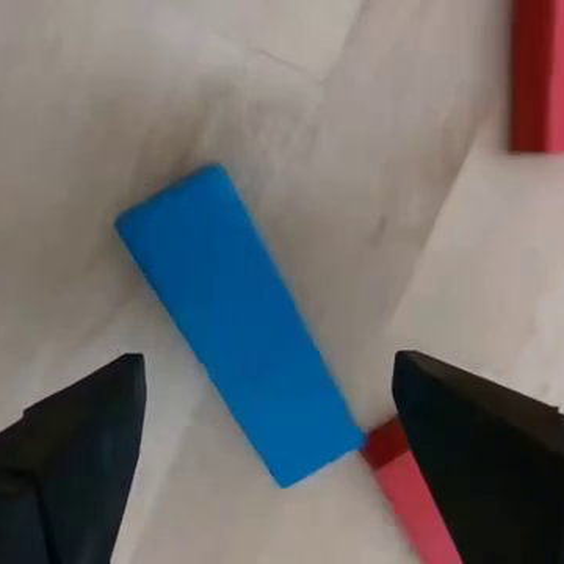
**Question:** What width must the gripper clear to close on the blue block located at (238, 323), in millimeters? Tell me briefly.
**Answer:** Looks like 29 mm.

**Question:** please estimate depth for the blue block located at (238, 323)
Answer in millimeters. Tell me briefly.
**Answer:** 128 mm or so.

